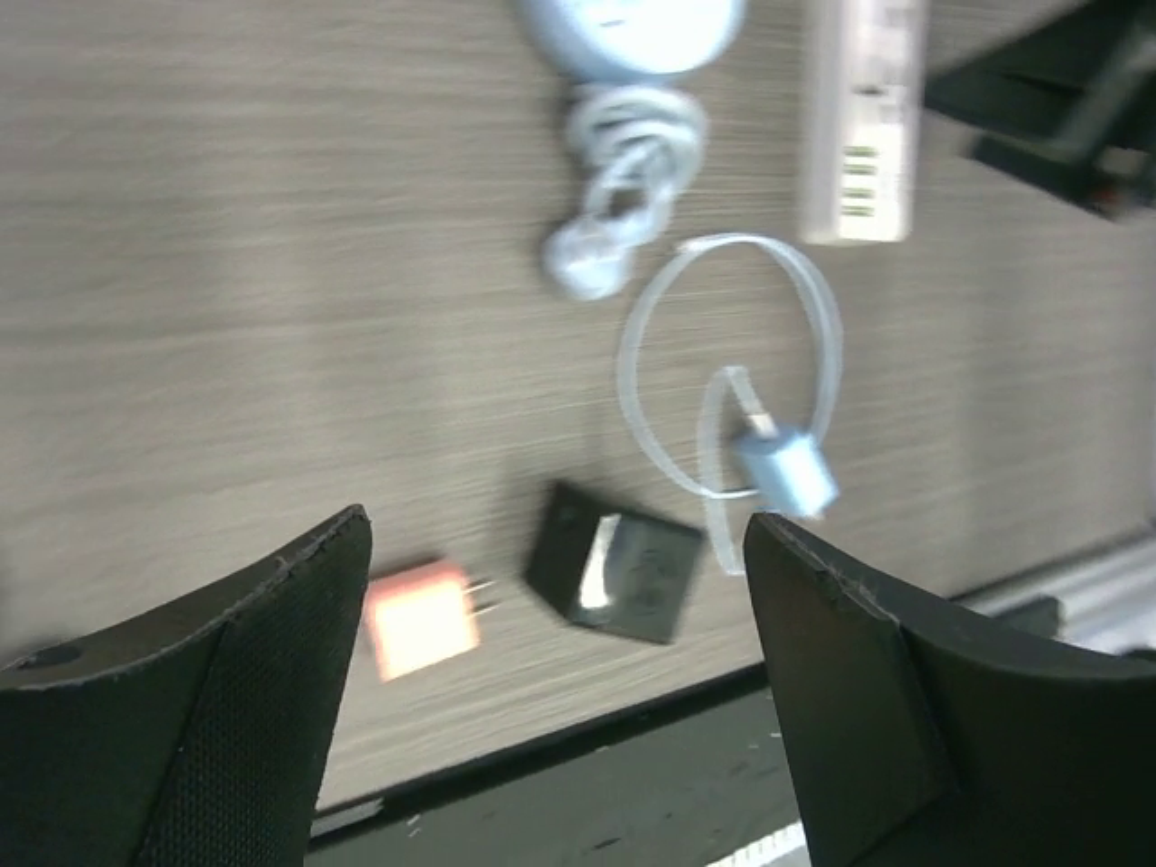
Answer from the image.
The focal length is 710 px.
Q: Two claims: the black adapter seen at (615, 566) is to the left of the orange plug seen at (419, 620), or the black adapter seen at (615, 566) is to the right of the orange plug seen at (419, 620), from the camera's view. Which direction appears in the true claim: left or right? Format: JSON
A: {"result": "right"}
Q: If a scanner swept across the photo starting from its left edge, which would it reach first, the black adapter seen at (615, 566) or the orange plug seen at (419, 620)? Format: JSON
A: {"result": "the orange plug"}
